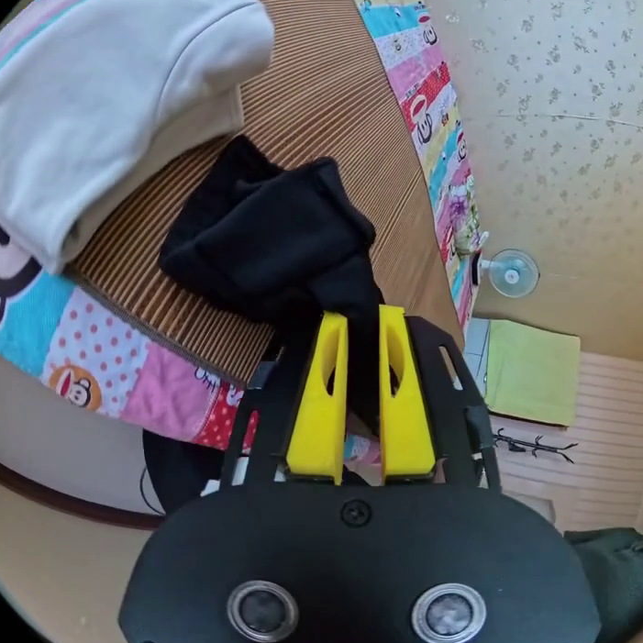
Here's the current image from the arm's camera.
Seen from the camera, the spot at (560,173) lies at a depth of eight hundred forty-six millimetres.
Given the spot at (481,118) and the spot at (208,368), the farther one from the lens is the spot at (481,118).
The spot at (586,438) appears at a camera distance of one thousand five hundred thirty-nine millimetres.
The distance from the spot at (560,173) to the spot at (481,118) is five hundred forty-one millimetres.
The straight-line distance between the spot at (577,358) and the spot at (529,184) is one thousand eight hundred eighty-five millimetres.
